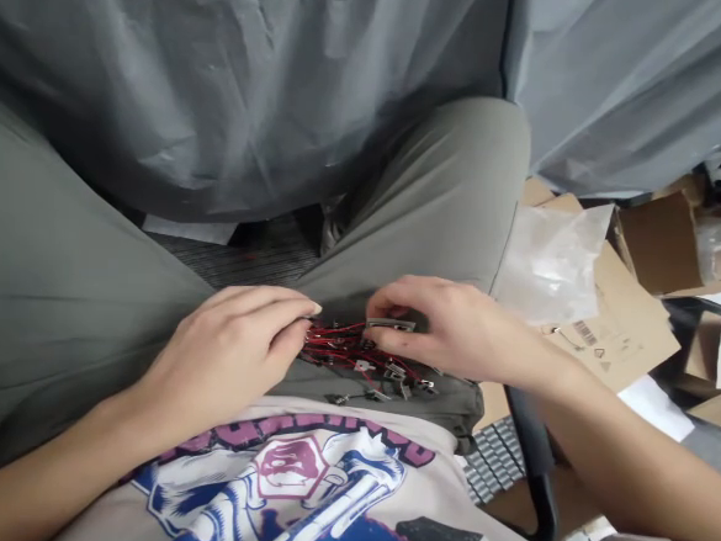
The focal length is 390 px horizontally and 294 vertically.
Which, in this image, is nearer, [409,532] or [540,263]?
[409,532]

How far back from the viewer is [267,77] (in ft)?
1.110

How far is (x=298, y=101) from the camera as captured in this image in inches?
15.35

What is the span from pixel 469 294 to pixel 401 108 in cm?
33.9

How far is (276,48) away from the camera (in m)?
0.309

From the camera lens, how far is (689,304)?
49.85 inches

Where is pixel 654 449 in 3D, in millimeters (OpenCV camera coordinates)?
(191, 153, 232)

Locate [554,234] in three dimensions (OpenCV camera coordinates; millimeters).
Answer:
(356, -84, 738)

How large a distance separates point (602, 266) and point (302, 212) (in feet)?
2.222

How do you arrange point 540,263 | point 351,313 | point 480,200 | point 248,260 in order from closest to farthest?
point 351,313
point 480,200
point 540,263
point 248,260

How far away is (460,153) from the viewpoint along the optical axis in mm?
397

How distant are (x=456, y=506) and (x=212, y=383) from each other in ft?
0.669

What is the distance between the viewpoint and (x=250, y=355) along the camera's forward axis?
0.766 ft

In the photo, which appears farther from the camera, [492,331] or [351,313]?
[351,313]

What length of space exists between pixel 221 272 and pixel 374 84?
23.81 inches

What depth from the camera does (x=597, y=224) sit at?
2.357 ft

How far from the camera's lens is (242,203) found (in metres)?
0.587

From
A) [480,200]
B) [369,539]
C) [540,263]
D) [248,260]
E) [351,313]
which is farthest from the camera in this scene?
[248,260]

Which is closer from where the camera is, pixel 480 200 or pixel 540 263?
pixel 480 200

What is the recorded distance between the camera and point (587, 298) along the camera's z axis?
2.510 ft

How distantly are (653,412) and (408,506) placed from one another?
1.228 metres

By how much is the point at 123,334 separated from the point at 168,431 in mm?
142

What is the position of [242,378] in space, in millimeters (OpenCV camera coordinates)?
(-74, 89, 232)
